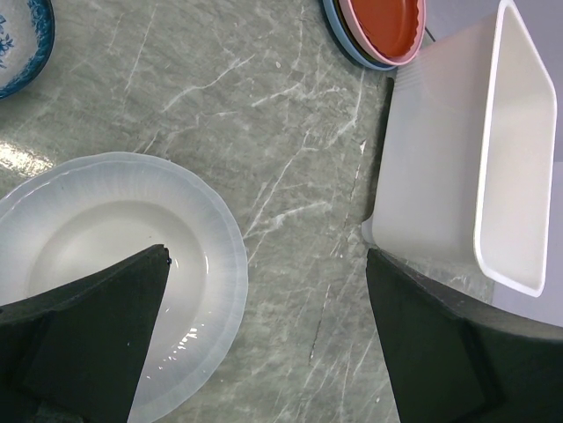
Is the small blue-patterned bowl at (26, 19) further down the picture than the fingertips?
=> No.
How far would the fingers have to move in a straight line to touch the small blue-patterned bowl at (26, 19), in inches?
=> Approx. 9.0 in.
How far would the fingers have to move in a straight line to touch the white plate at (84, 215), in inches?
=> Approx. 6.6 in.
